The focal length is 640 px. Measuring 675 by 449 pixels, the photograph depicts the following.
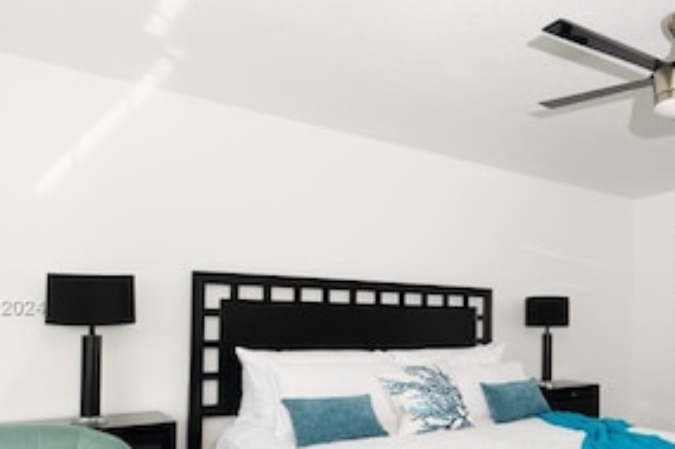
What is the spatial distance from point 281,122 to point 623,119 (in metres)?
2.26

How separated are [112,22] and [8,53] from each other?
851mm

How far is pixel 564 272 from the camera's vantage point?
5777mm

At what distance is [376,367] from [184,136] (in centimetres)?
179

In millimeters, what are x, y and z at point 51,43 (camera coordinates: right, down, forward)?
(-1307, -840, 3742)

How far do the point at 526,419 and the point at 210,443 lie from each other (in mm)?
1955

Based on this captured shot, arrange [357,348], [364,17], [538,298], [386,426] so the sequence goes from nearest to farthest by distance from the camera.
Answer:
[364,17], [386,426], [357,348], [538,298]

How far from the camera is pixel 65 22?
3459 millimetres

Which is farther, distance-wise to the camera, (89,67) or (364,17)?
(89,67)

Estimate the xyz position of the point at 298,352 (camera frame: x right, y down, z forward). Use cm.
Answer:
(-21, 80, 407)

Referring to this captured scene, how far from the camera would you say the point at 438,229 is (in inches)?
202

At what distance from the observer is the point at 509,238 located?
549 centimetres

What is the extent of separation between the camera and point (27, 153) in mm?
3944

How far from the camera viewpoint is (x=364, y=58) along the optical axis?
3.45 metres

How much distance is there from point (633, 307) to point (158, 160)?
466 centimetres

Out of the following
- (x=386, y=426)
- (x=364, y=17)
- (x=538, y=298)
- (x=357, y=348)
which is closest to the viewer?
(x=364, y=17)

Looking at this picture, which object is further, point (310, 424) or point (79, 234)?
point (79, 234)

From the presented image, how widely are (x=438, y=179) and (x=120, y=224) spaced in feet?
7.55

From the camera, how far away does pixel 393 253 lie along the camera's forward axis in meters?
4.90

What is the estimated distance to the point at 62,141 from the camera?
4.02 meters

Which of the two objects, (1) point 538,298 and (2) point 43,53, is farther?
(1) point 538,298

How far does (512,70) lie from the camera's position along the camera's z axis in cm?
339

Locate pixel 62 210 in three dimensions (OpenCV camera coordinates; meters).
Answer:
(-1.38, -0.04, 3.96)
